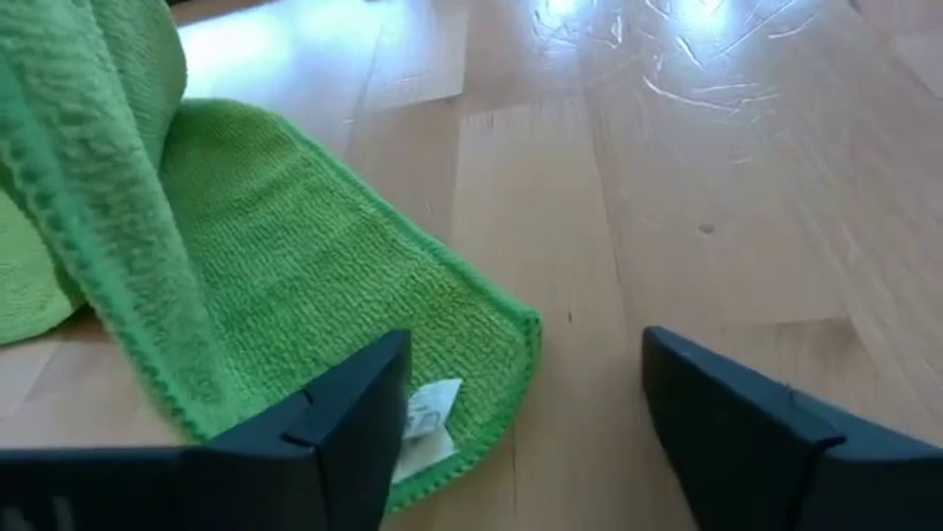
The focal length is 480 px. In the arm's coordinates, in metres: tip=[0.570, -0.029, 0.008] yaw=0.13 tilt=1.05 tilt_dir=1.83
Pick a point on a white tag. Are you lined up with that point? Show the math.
White tag: pixel (423, 413)
Going straight down, the gripper lands at: (520, 356)
Offset right in the picture ≈ -0.023 m
Offset up in the picture ≈ -0.011 m
Picture right, in the arm's axes = (cos(yaw), sin(yaw)) = (cos(0.13), sin(0.13)) = (0.992, 0.130)
Picture up, in the arm's axes = (-sin(yaw), cos(yaw)) = (-0.130, 0.992)
Move = offset right × picture right + offset up × picture up = -0.023 × (0.992, 0.130) + (-0.011) × (-0.130, 0.992) = (-0.021, -0.014) m
Target = tip + move = (0.570, -0.029) + (-0.021, -0.014) = (0.549, -0.043) m
Length of the move = √((-0.021)² + (-0.014)²) = 0.025 m
Lined up (within 0.02 m)? 0.025 ≥ 0.02, so no
